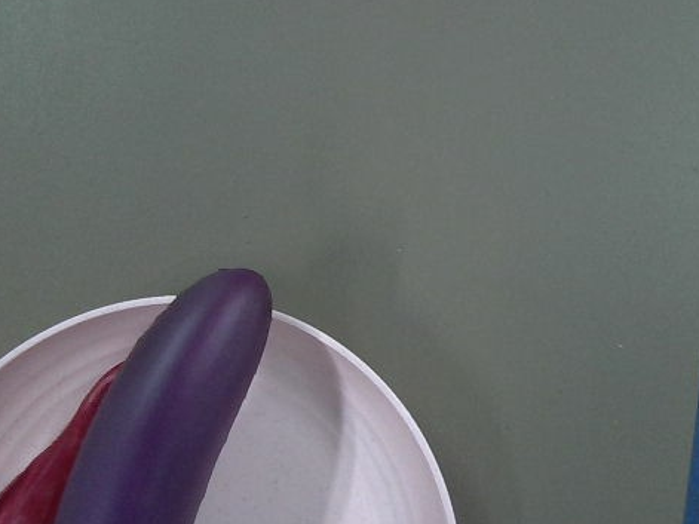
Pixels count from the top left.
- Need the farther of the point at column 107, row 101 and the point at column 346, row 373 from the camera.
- the point at column 107, row 101
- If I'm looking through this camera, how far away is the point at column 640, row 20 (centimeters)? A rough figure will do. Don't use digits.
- thirty centimetres
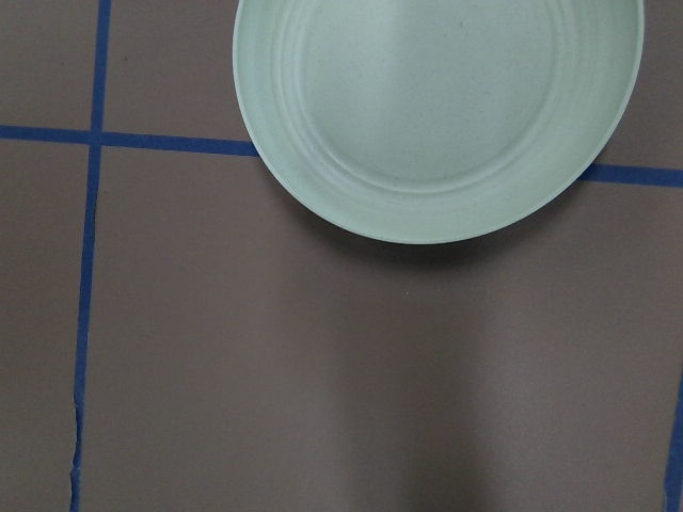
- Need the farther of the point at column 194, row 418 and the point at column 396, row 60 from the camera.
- the point at column 194, row 418
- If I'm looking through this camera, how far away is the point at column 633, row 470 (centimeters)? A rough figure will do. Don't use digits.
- thirty centimetres
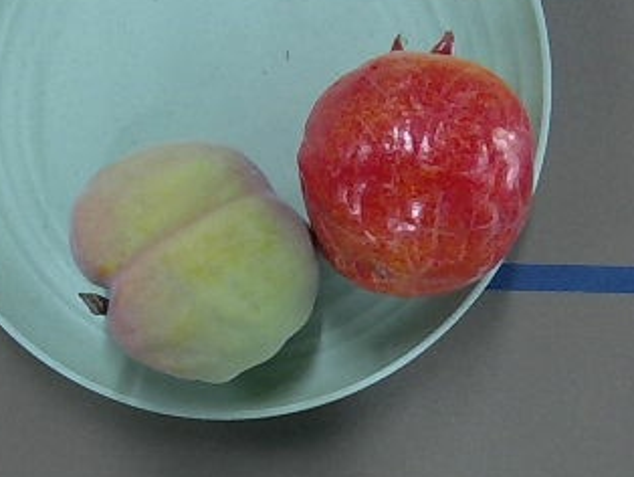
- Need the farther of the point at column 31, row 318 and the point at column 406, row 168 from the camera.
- the point at column 31, row 318
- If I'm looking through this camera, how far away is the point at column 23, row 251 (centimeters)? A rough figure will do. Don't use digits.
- thirty-five centimetres
